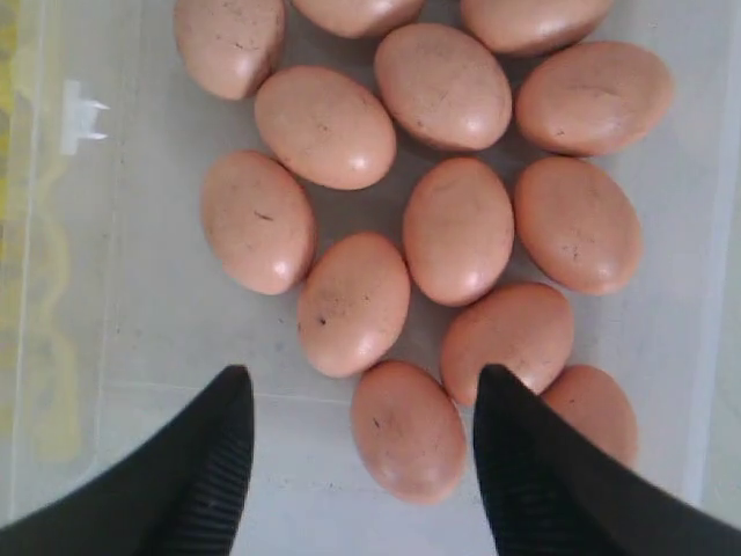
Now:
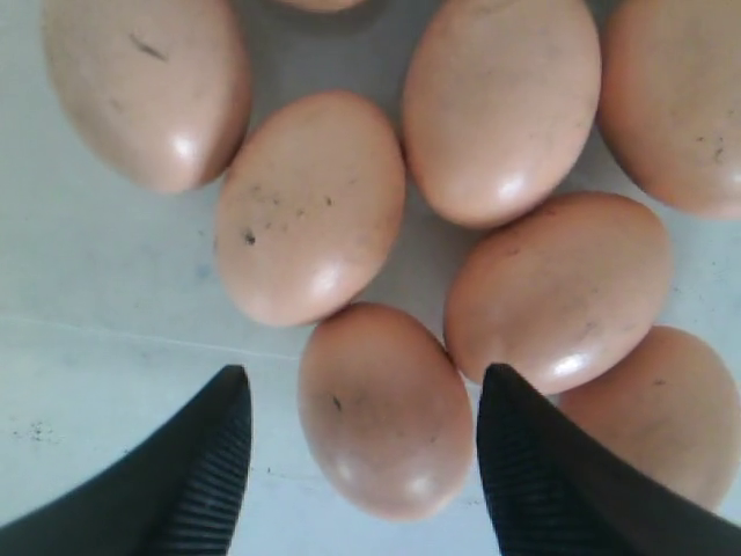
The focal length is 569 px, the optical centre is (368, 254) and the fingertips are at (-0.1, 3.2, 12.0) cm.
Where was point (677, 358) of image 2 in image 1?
[583, 383]
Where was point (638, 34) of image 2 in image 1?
[529, 192]
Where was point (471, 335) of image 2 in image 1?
[456, 374]
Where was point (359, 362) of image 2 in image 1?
[388, 395]
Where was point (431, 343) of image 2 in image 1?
[433, 383]
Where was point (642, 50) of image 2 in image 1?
[531, 201]
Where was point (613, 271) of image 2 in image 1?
[532, 328]
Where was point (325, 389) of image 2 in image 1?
[369, 415]
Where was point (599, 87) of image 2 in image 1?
[513, 222]
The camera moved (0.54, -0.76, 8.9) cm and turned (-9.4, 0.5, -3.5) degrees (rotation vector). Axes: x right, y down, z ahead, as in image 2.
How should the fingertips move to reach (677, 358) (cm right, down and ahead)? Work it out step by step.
In image 1: (583, 383)
Lens distortion: small
With the camera's turn undone = (583, 383) rotated by (9.4, -0.5, 3.5) degrees = (567, 300)
Parallax in x = 567 - 677 = -110 px
Pixels from centre = 567 - 368 = 199 px
Depth = (focal length * move right - pixels from centre * move ahead) / parallax = (569 * 0.54 - 199 * 8.9) / (-110) = (307.26 - 1771.1) / (-110) = -1463.84 / (-110) = 13.3 cm
Right of the camera = (x - centre x) * depth / focal length = (677 - 368) * 13.3 / 569 = 7.2 cm
Down from the camera = (y - centre y) * depth / focal length = (358 - 254) * 13.3 / 569 = 2.4 cm
Offset = (right, down, depth) - fingertips = (7.2, 2.4, 13.3) - (-0.1, 3.2, 12.0) = (7.3, -0.8, 1.3) cm
If I closed now, would that point be between the fingertips? no
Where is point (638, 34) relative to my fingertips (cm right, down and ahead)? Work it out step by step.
In image 1: (529, 192)
Lens distortion: small
With the camera's turn undone = (529, 192) rotated by (9.4, -0.5, 3.5) degrees = (535, 106)
Parallax in x = 535 - 638 = -103 px
Pixels from centre = 535 - 368 = 167 px
Depth = (focal length * move right - pixels from centre * move ahead) / parallax = (569 * 0.54 - 167 * 8.9) / (-103) = (307.26 - 1486.3) / (-103) = -1179.04 / (-103) = 11.4 cm
Right of the camera = (x - centre x) * depth / focal length = (638 - 368) * 11.4 / 569 = 5.4 cm
Down from the camera = (y - centre y) * depth / focal length = (34 - 254) * 11.4 / 569 = -4.4 cm
Offset = (right, down, depth) - fingertips = (5.4, -4.4, 11.4) - (-0.1, 3.2, 12.0) = (5.5, -7.6, -0.6) cm
If I closed now, would that point be between the fingertips? no
